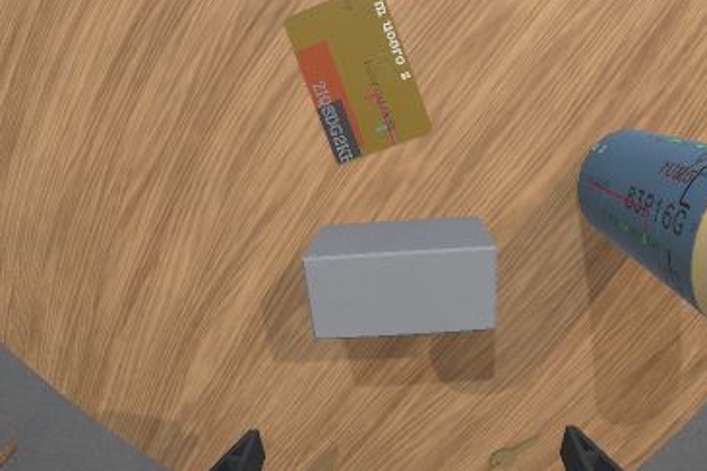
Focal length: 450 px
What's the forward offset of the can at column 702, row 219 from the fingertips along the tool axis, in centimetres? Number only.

2.0

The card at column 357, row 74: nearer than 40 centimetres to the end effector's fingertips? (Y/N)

Y.

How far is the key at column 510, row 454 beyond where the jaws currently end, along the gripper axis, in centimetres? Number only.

13.2

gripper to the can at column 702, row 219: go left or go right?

right

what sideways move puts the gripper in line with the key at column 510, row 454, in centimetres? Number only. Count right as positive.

7.4

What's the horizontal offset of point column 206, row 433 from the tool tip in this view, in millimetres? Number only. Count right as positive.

-154

